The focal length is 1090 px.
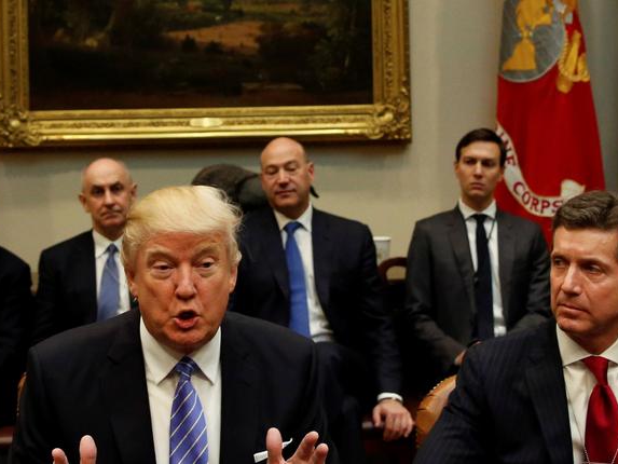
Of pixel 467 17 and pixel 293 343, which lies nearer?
pixel 293 343

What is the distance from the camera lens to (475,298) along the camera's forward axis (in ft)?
17.9

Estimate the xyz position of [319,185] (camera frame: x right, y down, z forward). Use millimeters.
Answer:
(65, -283, 6580)

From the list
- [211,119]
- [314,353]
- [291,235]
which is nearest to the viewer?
[314,353]

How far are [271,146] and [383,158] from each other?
1.26m

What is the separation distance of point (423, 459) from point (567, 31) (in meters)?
4.00

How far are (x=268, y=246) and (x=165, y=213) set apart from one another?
2.87 metres

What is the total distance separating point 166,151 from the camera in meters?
6.48

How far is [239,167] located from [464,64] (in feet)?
5.32

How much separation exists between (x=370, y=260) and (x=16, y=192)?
2.28 metres

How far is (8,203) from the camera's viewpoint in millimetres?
6418

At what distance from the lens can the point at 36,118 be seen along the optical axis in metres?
6.33

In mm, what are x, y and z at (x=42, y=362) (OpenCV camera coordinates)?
(-636, 310, 2582)

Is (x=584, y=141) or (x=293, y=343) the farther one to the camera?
(x=584, y=141)

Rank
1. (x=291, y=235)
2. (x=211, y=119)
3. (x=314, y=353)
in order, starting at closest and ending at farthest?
(x=314, y=353) → (x=291, y=235) → (x=211, y=119)

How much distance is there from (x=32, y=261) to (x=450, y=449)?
413cm

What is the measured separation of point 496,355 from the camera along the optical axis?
10.0 ft

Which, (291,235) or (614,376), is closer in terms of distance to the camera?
(614,376)

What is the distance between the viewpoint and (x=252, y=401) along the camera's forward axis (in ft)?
8.54

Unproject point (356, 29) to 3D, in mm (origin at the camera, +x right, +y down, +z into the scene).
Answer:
(284, -1213, 6552)

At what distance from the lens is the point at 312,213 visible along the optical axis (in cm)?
553

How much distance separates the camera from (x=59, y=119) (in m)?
6.34

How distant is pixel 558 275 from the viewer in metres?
3.04
